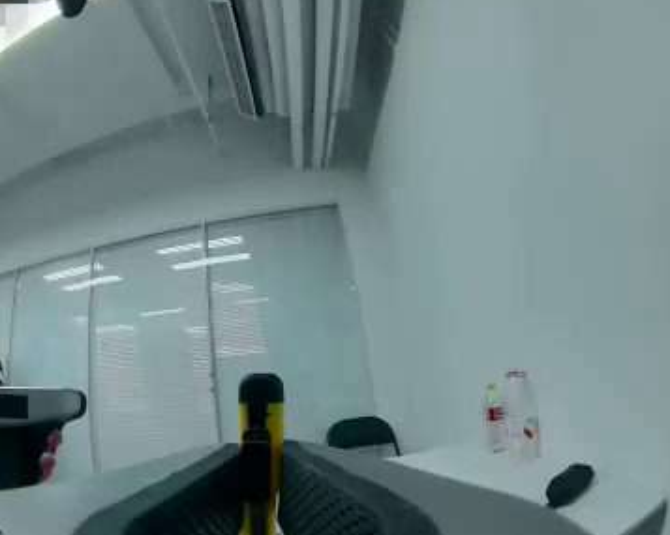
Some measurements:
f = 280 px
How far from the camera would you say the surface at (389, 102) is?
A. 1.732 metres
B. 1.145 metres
A
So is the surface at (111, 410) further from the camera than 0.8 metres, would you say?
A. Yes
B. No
A
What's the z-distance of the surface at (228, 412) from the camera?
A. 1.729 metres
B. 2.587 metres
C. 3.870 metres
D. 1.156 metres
A
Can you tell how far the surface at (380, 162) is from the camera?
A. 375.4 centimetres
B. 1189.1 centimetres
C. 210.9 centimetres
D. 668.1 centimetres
C
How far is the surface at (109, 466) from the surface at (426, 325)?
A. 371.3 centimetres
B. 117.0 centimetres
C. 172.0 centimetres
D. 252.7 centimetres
D
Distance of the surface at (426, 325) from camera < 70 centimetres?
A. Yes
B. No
B
